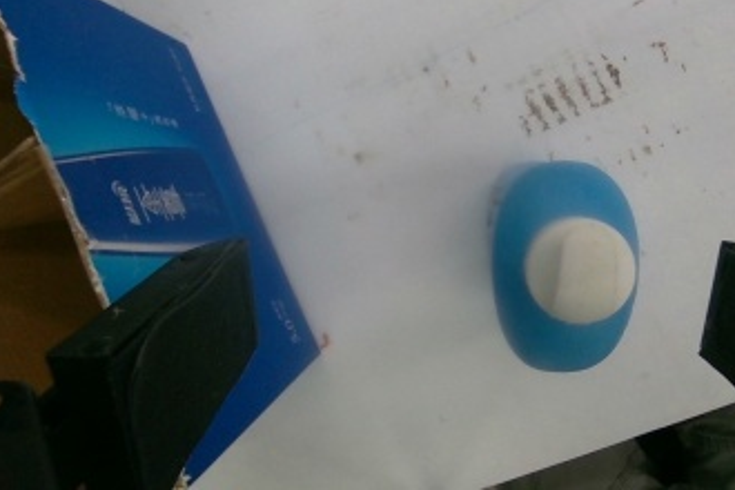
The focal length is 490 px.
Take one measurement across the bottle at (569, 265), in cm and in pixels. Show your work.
True span ≈ 5.0 cm
Opposite edges: (492, 269), (637, 262)
Apparent span = √((637 - 492)² + (269 - 262)²) = 145 px
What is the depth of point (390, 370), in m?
0.353
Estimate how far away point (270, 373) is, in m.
0.284
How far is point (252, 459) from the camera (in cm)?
37.1
